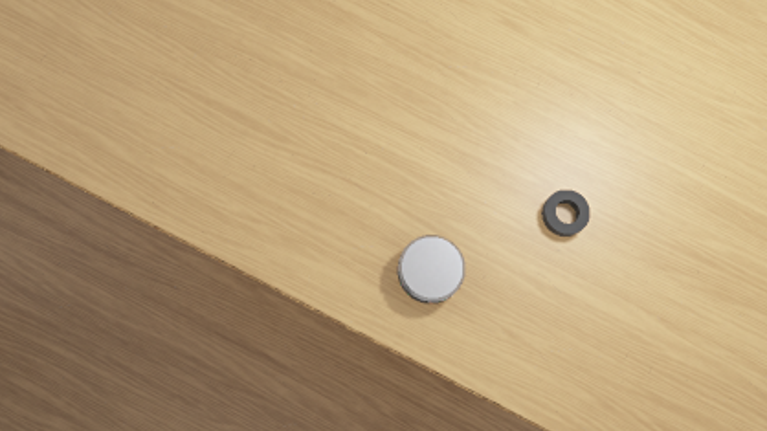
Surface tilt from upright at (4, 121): 90 deg
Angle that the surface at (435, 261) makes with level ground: 0 deg
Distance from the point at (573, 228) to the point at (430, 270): 200 mm
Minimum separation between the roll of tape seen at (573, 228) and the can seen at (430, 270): 125 mm
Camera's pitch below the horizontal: 77 deg
